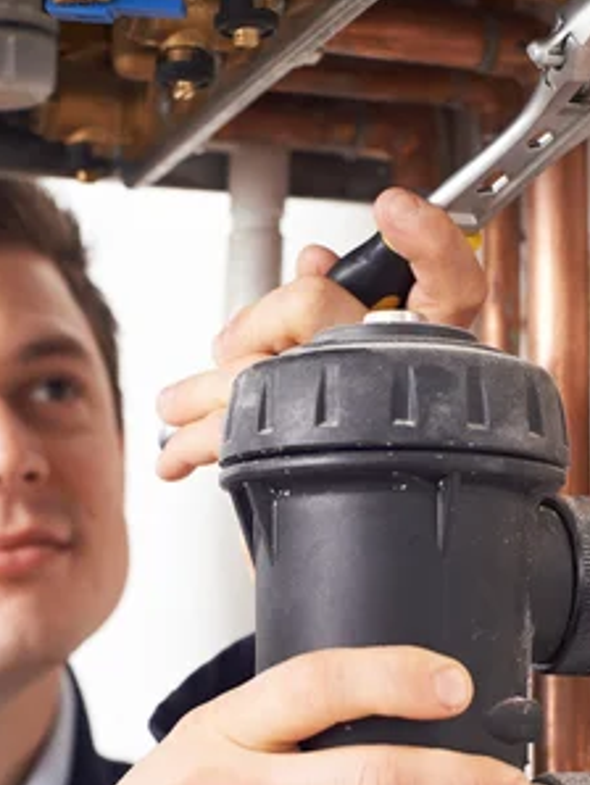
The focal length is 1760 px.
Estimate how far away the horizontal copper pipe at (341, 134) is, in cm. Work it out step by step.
Edge pixels: (249, 109), (450, 164)
True size ≈ 11.5 cm
Size in the image = √((450 - 249)² + (164 - 109)²) = 208 px
Distance = focal length · true size / size in the image = 1760 · 11.5 / 208 = 97.3 cm
